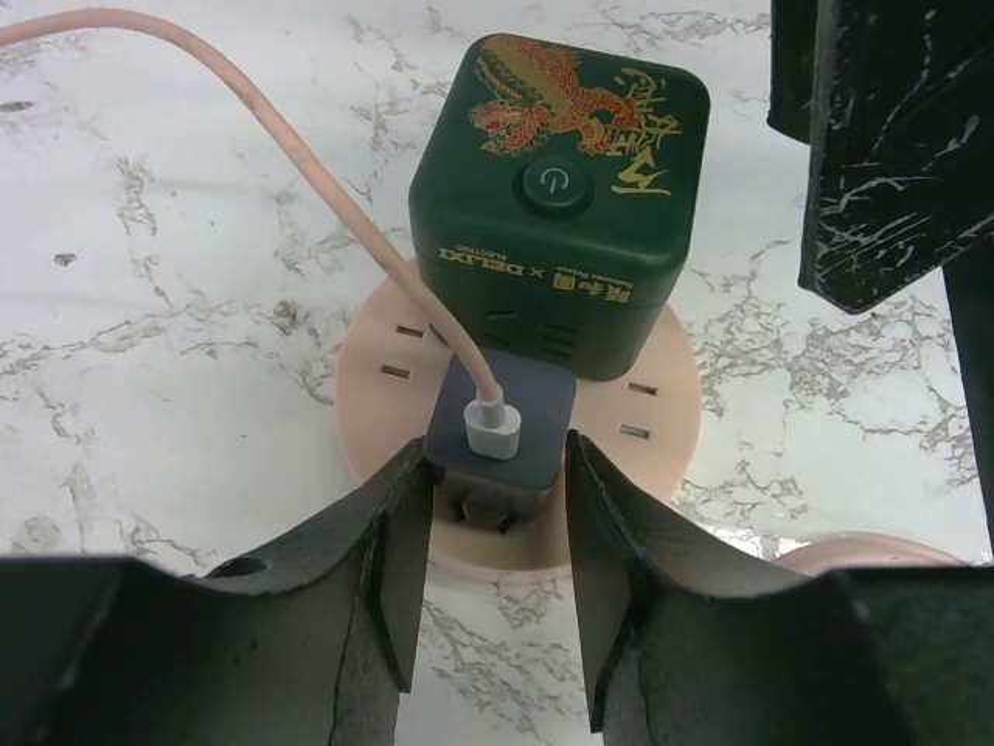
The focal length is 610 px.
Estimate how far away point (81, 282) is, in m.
0.208
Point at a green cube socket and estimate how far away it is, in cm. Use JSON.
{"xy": [553, 187], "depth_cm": 11.7}
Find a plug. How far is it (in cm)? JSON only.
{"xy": [499, 490], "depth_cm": 13.5}
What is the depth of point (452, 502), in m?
0.159
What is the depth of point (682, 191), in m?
0.122
